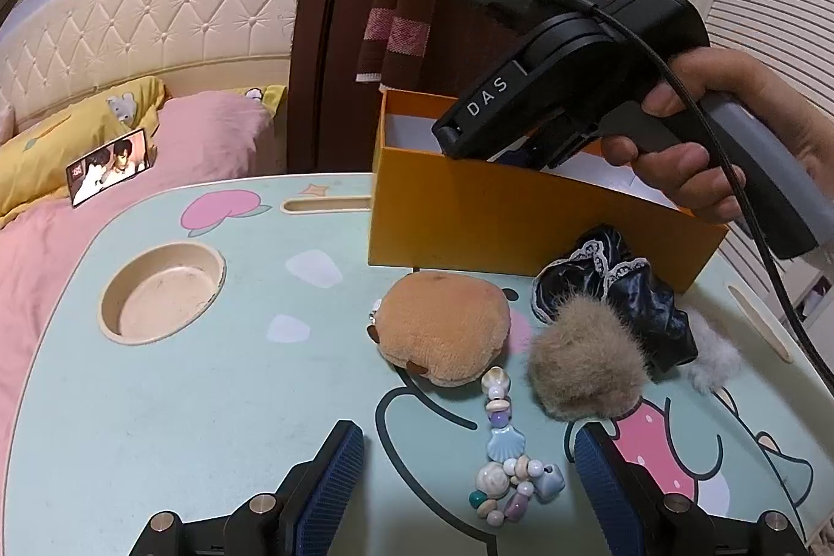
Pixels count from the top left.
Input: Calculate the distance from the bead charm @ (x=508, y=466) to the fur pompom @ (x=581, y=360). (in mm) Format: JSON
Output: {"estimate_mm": 44}
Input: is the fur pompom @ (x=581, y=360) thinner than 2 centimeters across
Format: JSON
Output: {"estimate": false}
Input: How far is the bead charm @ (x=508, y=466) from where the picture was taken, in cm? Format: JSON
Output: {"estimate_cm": 11.9}
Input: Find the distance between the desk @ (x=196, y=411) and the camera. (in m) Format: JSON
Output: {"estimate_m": 0.111}
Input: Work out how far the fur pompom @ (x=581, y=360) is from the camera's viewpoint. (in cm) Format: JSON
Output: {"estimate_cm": 12.4}
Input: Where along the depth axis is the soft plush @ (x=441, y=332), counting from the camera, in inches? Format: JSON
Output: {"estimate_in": 5.2}
